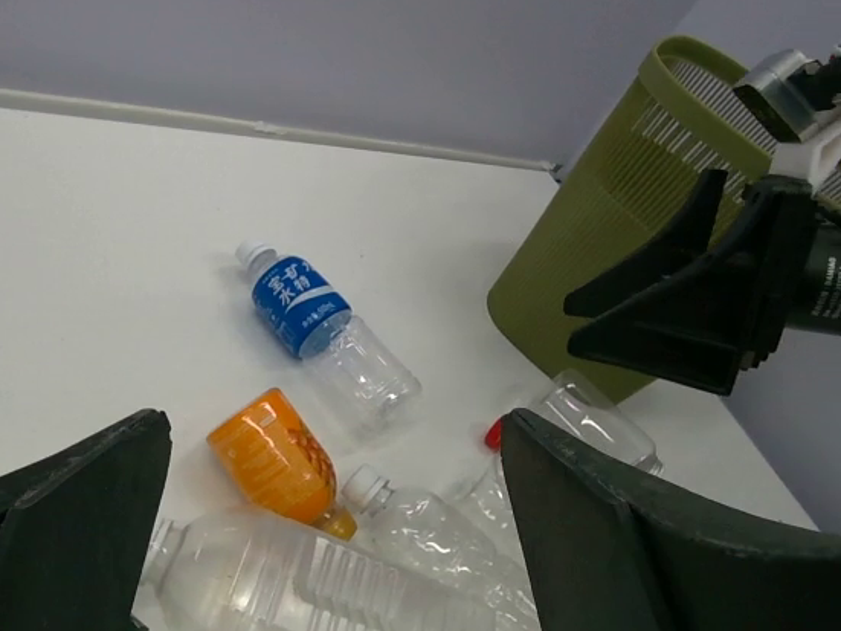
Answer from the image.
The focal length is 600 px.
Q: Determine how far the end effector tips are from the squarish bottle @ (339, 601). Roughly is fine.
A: about 23 cm
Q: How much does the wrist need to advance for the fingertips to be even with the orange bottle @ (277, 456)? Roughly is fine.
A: about 11 cm
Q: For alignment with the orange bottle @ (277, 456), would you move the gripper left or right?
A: left
